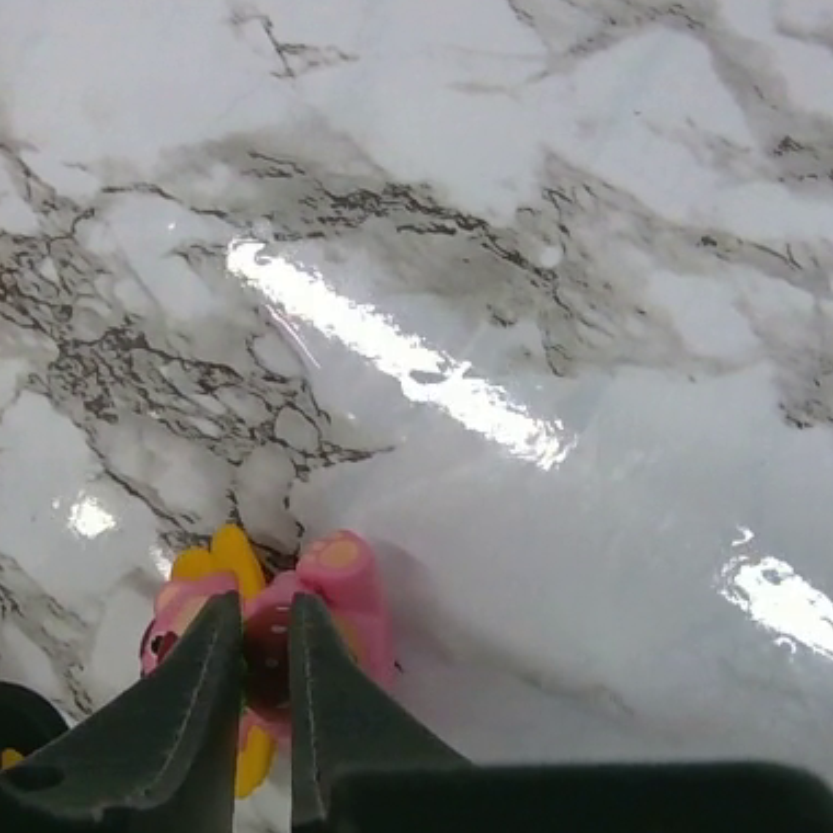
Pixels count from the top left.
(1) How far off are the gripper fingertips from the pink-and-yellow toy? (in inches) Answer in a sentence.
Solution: That's about 0.8 inches.
